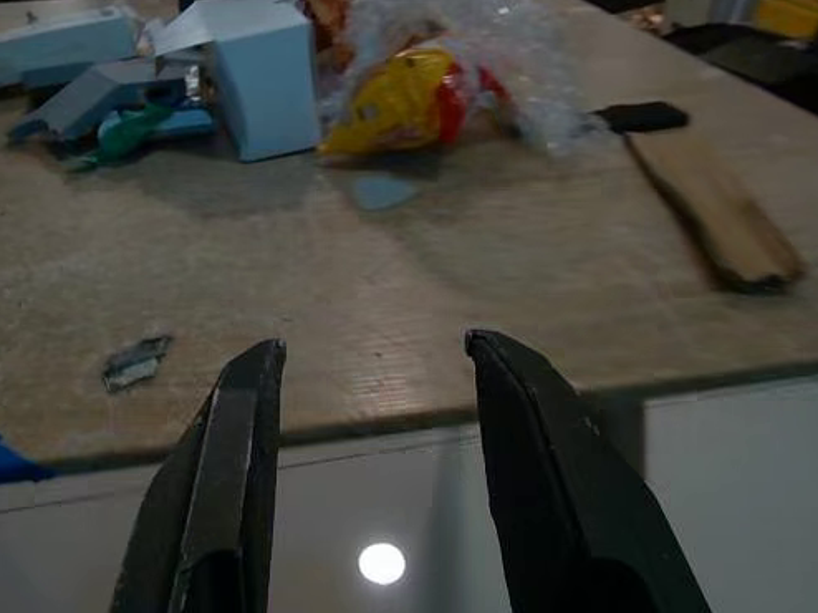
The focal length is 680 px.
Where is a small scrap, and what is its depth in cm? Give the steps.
Location: (136, 363)
Edges: (101, 377), (167, 351)
Apparent span = √((167 − 101)² + (377 − 351)²) = 71 px
Actual span ≈ 2.3 cm
Distance from the camera = focal length × actual span / apparent span = 680 × 2.3 / 71 = 22.0 cm
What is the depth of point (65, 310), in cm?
25.8
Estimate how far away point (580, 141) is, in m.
0.35
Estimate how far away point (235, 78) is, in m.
0.34
